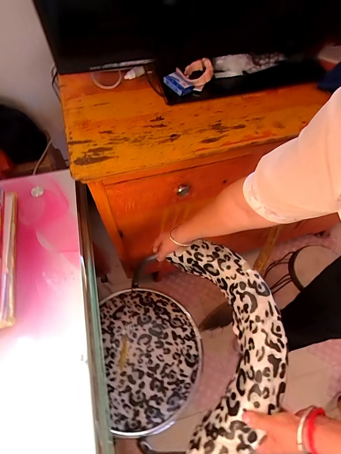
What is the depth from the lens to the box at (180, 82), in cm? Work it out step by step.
Opposite edges: (169, 74), (188, 93)
Real size parallel to the image plane ≈ 6.5 cm
Apparent size = √((188 − 169)² + (93 − 74)²) = 27 px
Focal length ≈ 250 px
Distance = focal length × real size ÷ apparent size = 250 × 6.5 ÷ 27 = 60.2 cm
